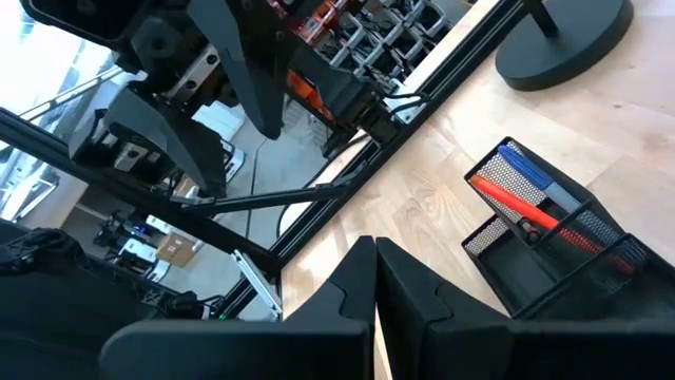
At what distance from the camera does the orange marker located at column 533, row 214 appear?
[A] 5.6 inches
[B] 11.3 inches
B
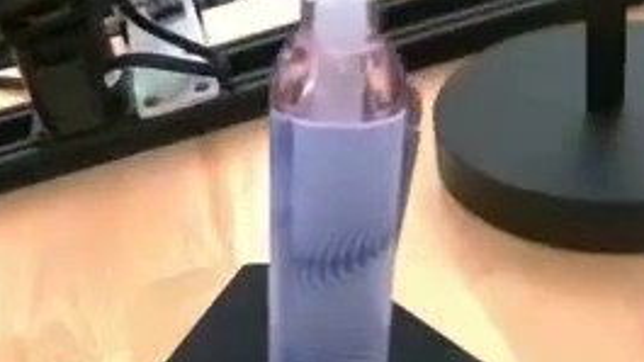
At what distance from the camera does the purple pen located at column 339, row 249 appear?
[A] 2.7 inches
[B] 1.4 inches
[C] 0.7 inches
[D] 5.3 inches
A
